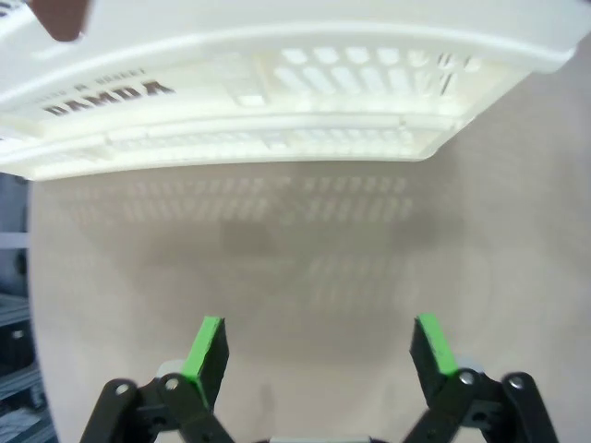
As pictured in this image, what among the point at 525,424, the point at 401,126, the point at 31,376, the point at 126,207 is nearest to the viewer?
the point at 525,424

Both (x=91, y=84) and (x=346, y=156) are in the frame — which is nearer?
(x=91, y=84)

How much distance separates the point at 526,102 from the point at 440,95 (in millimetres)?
180

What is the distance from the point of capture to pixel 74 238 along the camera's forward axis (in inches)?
10.38

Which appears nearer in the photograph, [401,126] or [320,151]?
[401,126]

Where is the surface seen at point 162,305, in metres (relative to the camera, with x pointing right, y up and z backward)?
(-0.107, -0.064, -0.253)

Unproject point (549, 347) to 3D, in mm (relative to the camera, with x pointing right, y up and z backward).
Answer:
(227, -107, -222)

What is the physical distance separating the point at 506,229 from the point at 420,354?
0.558ft

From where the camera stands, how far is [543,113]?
228mm

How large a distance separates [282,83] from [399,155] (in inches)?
5.00

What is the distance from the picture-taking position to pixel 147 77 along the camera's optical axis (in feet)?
0.386

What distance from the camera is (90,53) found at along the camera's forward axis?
79 mm

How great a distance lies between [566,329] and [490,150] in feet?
0.585

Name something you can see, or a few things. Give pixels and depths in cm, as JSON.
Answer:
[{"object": "Shopping basket", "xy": [306, 102], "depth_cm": 14.5}]

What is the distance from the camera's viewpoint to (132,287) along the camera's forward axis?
0.842 feet

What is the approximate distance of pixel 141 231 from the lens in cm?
25.7

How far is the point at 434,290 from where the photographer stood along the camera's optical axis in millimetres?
235

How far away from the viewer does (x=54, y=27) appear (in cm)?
6.1
